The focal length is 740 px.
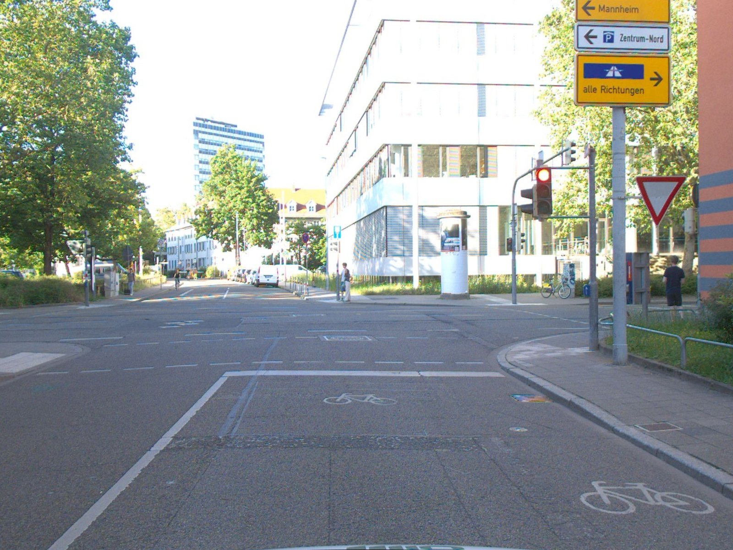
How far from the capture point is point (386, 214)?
47.3 meters

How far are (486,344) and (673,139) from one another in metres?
21.8

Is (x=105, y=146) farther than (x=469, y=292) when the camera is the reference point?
No

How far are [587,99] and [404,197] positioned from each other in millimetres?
36002

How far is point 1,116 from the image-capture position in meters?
31.9

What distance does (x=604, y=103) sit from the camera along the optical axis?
1122 centimetres

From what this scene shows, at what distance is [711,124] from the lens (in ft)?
55.4

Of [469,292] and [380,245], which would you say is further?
[380,245]

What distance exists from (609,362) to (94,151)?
2916 cm

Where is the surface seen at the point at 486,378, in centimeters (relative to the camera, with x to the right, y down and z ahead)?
(178, 146, 1099)

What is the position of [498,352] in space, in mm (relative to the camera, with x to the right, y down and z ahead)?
(2531, 1420, 14209)

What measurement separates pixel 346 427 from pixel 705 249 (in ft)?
42.0

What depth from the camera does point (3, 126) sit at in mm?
36816

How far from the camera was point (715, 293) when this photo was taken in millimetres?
11489

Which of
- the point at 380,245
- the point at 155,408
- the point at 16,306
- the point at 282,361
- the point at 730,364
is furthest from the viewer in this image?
the point at 380,245

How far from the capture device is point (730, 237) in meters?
16.3

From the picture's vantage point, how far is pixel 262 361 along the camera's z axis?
1252 cm

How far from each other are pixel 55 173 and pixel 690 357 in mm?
35602

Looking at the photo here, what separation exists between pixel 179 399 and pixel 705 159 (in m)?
13.5

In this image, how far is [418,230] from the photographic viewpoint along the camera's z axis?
43249 millimetres

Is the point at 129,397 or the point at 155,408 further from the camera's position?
the point at 129,397

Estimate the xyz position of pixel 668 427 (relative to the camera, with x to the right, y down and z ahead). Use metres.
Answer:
(2.97, 1.43, 7.28)

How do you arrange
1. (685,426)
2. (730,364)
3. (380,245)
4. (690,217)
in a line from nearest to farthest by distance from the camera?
(685,426)
(730,364)
(690,217)
(380,245)
